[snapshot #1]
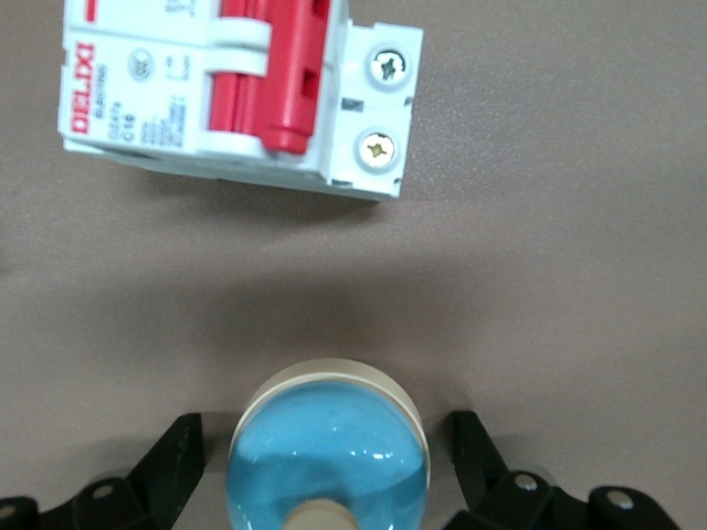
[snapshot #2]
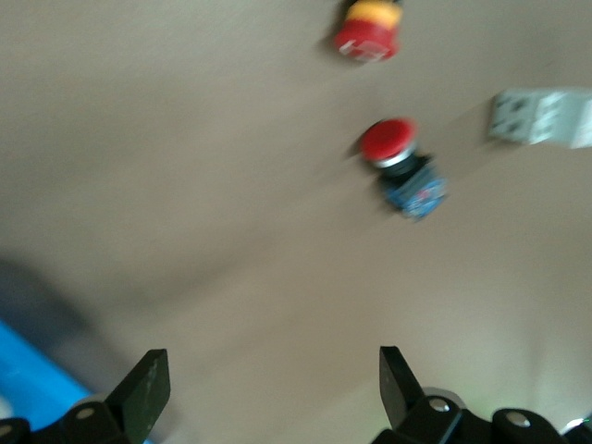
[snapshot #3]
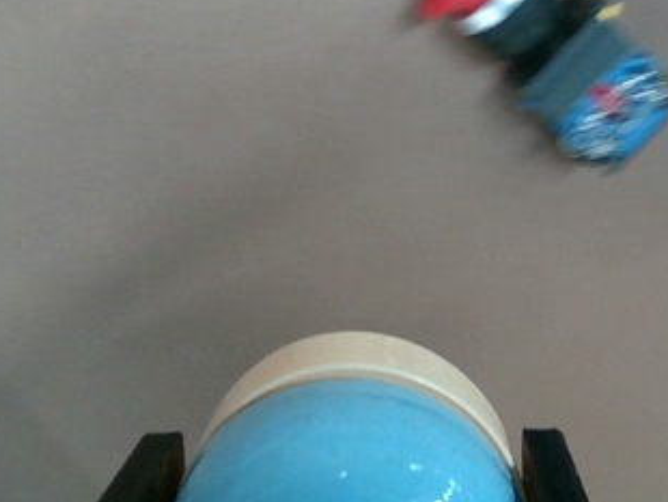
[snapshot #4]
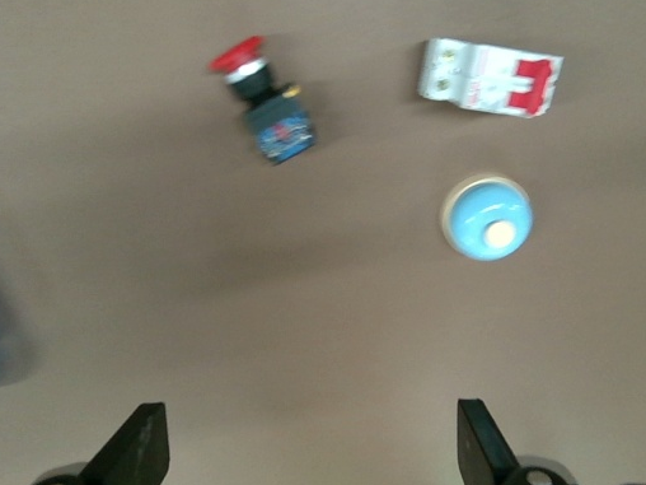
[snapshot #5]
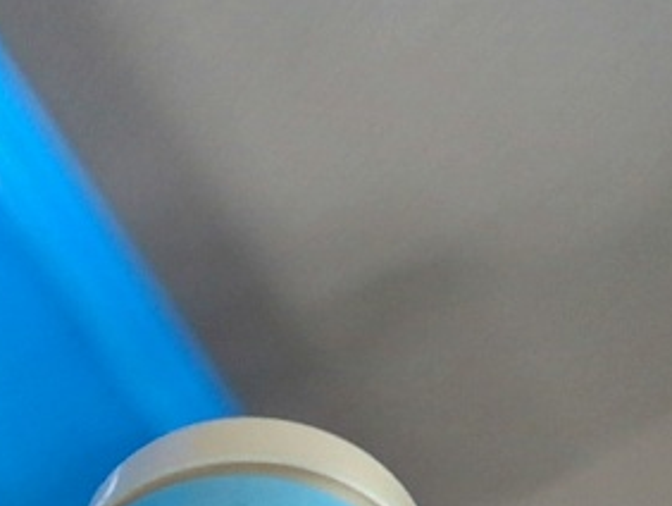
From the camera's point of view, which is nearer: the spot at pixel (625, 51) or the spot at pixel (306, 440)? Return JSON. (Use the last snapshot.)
{"estimate": "spot at pixel (306, 440)"}
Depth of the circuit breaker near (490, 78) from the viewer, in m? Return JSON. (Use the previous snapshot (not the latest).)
{"estimate_m": 0.272}
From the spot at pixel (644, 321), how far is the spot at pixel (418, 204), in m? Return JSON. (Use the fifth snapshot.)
{"estimate_m": 0.064}
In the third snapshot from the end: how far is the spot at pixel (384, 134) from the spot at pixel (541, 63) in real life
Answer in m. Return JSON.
{"estimate_m": 0.055}
